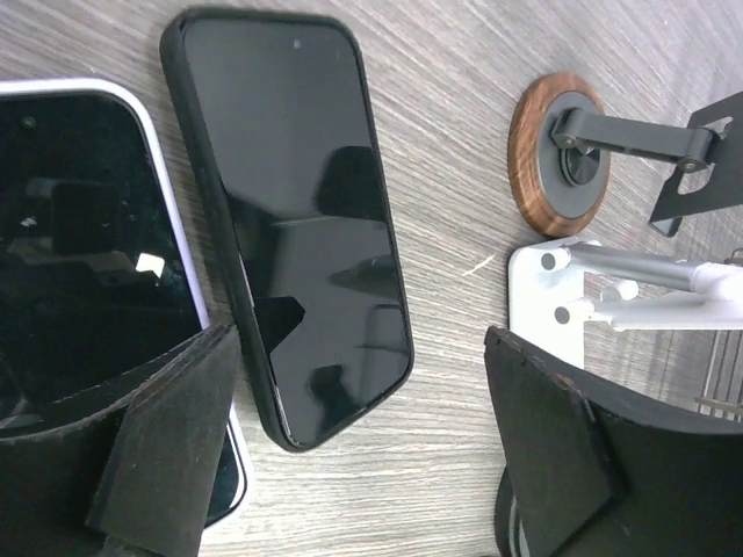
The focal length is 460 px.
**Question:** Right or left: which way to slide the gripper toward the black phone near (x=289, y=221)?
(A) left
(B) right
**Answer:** (A)

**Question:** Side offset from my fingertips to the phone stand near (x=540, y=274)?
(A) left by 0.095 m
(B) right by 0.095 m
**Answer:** (B)

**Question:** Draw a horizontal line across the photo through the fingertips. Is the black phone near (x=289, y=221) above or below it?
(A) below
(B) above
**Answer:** (B)

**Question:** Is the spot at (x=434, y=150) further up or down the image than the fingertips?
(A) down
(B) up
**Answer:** (B)

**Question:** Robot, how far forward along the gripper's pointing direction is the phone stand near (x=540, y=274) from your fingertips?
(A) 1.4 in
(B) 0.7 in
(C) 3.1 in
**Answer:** (C)

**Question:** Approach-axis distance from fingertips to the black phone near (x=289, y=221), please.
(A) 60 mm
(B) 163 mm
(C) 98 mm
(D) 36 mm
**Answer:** (D)

